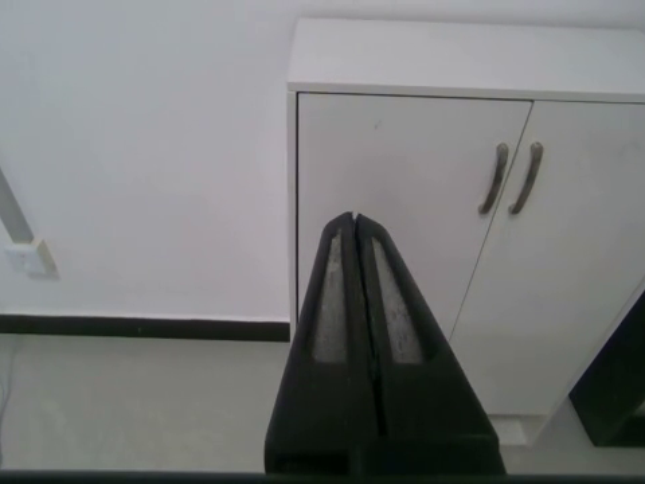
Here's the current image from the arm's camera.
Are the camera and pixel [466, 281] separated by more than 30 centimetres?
yes
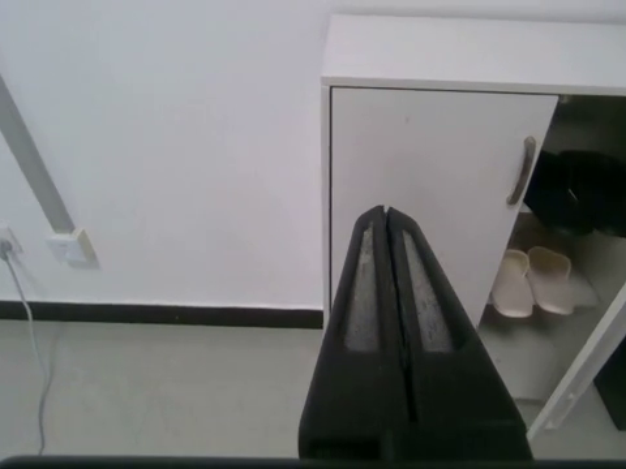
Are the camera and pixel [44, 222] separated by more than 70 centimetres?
yes
